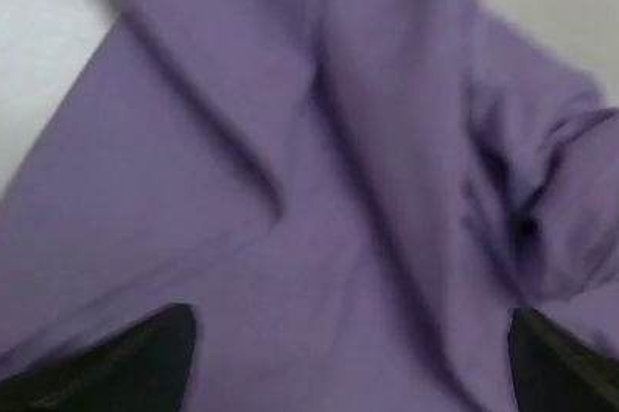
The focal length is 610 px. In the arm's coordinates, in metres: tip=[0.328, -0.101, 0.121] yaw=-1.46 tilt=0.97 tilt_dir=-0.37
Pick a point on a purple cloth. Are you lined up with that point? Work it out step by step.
Purple cloth: pixel (352, 106)
Spot straight below the gripper: (199, 278)
Offset right in the image ~ 0.056 m
Offset up in the image ~ 0.070 m
Image right, in the arm's axes = (cos(yaw), sin(yaw)) = (cos(-1.46), sin(-1.46)) = (0.111, -0.994)
Image up, in the arm's axes = (-sin(yaw), cos(yaw)) = (0.994, 0.111)
Move = offset right * image right + offset up * image up = 0.056 * (0.111, -0.994) + 0.070 * (0.994, 0.111) = (0.076, -0.048) m
Goal = tip + move = (0.328, -0.101) + (0.076, -0.048) = (0.404, -0.149) m
Distance to move = sqrt(0.076**2 + (-0.048)**2) = 0.090 m
Lined up (within 0.02 m)? 0.090 >= 0.02, so no
